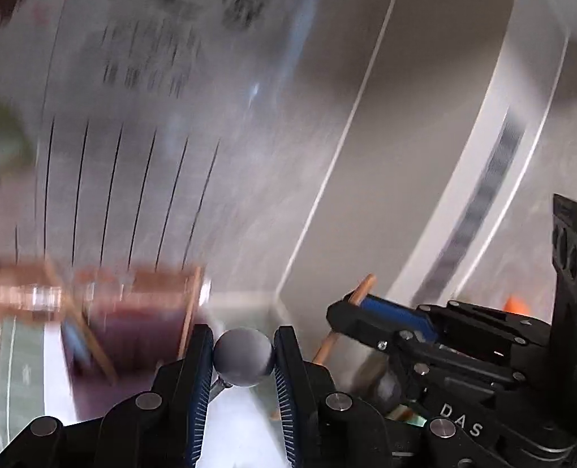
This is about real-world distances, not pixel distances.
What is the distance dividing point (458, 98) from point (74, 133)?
43.4 centimetres

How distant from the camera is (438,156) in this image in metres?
0.37

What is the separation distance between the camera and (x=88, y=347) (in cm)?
32.4

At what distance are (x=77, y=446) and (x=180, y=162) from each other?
384 mm

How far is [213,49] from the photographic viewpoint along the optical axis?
1.144 ft

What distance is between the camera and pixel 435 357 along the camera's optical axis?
0.14m

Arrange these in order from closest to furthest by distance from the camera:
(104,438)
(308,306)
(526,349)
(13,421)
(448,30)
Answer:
(104,438) → (526,349) → (13,421) → (448,30) → (308,306)

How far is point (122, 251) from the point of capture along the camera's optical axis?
434 mm

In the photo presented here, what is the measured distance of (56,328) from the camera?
1.374 feet

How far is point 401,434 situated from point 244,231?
45.8cm

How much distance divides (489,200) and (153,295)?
0.51 m

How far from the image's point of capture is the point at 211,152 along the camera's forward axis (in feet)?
1.38

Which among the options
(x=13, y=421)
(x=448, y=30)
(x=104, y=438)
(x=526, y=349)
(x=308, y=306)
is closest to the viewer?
(x=104, y=438)

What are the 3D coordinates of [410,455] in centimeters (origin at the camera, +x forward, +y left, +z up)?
(6.5, -3.0, -5.0)

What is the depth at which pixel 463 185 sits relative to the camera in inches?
14.69

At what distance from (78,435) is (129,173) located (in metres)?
0.37

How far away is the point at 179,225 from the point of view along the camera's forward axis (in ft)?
1.50

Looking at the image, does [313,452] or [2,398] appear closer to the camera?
[313,452]

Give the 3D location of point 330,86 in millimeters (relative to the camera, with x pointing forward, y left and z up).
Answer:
(447, -61, 202)

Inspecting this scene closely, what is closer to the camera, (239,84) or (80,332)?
(80,332)

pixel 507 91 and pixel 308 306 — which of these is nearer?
pixel 507 91

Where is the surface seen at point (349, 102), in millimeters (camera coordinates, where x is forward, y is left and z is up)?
(476, -93, 191)

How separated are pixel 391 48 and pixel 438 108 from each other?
127 mm
